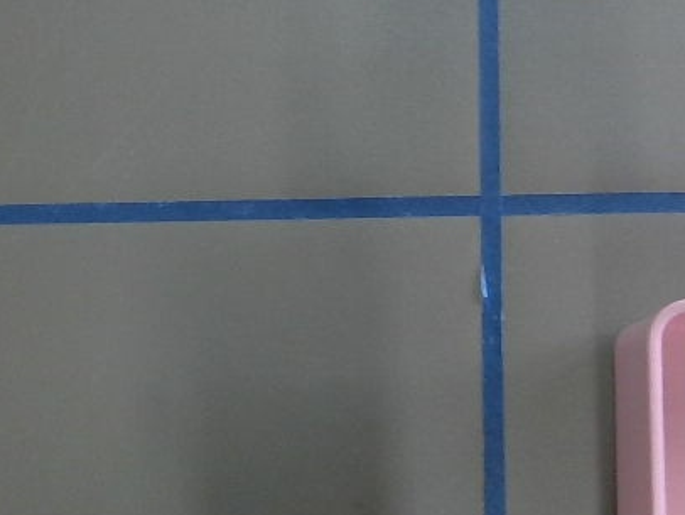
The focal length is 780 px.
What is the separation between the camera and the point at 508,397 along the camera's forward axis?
366 mm

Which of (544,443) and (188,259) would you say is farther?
(188,259)

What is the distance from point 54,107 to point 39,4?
56 mm

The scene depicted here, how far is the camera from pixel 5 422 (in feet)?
1.30

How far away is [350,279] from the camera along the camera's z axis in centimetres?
38.0

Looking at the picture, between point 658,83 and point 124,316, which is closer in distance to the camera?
point 658,83

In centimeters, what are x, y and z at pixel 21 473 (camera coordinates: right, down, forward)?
(-15.2, 10.2, 39.4)

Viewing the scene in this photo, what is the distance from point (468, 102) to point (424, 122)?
2.4 centimetres

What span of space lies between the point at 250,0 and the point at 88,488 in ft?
0.82

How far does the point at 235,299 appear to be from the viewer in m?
0.39

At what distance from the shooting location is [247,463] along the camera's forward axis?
38.0cm

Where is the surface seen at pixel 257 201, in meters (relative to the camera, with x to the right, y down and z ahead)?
(-0.042, -0.028, 0.389)

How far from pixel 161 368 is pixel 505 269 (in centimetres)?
17.2

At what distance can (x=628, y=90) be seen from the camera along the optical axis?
368 millimetres

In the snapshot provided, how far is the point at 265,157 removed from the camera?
0.39 m

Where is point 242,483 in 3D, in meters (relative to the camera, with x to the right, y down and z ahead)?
(-0.046, 0.106, 0.379)

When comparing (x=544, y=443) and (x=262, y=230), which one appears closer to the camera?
(x=544, y=443)

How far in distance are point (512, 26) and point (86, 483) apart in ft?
0.99

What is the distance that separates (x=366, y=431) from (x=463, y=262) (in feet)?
0.30

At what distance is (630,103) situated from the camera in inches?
14.47

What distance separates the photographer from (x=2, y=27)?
413mm
